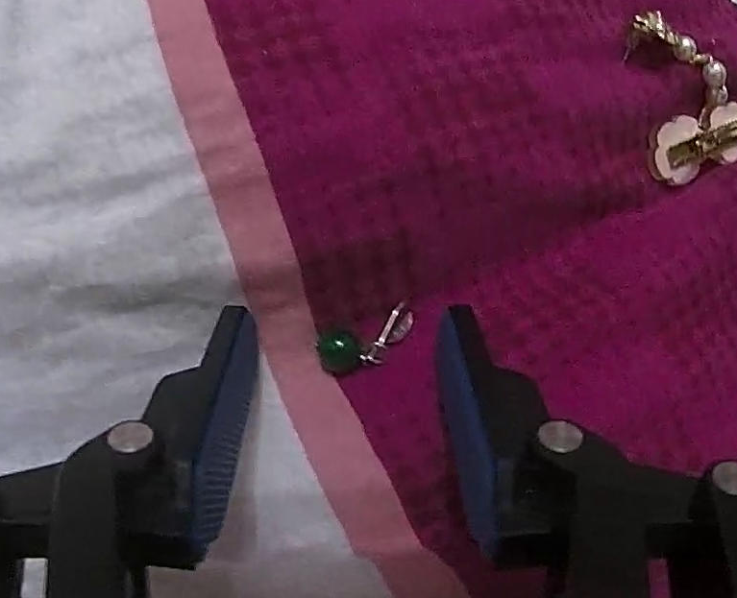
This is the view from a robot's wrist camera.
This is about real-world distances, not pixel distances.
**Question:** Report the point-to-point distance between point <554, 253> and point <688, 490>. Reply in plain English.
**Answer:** The distance of point <554, 253> from point <688, 490> is about 6.7 cm.

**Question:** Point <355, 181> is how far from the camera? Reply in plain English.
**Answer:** The camera sees point <355, 181> at a depth of 11.8 cm.

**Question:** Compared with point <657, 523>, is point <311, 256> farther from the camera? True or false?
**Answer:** true

